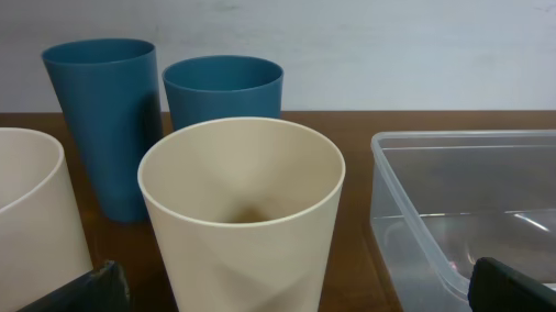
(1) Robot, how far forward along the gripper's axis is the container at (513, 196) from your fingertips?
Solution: 0.257 m
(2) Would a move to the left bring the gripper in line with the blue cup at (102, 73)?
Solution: yep
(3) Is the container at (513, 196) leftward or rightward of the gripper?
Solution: right
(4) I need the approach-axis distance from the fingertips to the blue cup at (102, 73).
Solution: 0.207 m
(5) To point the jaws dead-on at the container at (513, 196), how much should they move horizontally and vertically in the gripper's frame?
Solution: 0.229 m to the right, then 0.141 m down
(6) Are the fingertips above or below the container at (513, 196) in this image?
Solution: below
